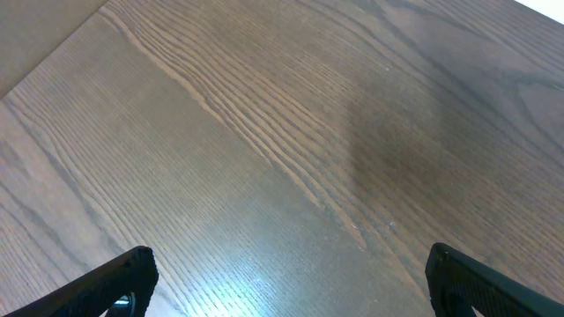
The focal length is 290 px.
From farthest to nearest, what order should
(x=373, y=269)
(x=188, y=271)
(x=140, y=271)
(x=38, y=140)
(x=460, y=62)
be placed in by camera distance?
(x=38, y=140) → (x=460, y=62) → (x=188, y=271) → (x=373, y=269) → (x=140, y=271)

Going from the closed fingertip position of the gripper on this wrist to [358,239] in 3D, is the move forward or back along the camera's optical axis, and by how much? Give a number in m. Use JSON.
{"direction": "forward", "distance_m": 0.208}

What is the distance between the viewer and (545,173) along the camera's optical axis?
0.30m

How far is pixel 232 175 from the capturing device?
1.107 ft

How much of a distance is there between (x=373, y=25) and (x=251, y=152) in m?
0.23

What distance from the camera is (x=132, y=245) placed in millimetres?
329

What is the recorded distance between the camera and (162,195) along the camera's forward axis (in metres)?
0.34

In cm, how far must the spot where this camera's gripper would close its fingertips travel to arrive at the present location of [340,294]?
23.0

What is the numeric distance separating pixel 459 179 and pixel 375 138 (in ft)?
0.32

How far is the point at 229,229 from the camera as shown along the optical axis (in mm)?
322

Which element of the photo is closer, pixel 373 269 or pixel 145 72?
pixel 373 269

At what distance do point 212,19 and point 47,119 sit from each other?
0.27m

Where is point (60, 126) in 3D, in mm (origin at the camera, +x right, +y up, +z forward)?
(-302, 45, 383)

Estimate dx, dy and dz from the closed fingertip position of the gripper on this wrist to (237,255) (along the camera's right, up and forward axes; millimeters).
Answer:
(-50, -72, 218)

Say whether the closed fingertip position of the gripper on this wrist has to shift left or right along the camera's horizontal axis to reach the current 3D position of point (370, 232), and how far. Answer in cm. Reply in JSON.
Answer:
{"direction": "right", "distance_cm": 9.3}

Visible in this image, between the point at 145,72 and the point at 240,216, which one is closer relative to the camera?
the point at 240,216

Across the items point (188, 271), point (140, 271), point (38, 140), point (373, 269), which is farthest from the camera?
point (38, 140)

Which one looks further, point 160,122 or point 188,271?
point 160,122

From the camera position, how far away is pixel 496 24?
0.35 meters

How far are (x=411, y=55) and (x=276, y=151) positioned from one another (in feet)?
0.67

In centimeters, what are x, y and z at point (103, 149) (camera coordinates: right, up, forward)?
(-23.2, 1.3, 36.6)

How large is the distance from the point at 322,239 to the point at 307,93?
0.17 m

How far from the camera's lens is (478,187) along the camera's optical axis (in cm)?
30.2

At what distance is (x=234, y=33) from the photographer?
388mm

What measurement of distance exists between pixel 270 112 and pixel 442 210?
222mm

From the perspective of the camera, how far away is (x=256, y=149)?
342 mm

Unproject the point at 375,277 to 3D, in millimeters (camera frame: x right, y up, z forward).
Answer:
(94, -122, 292)
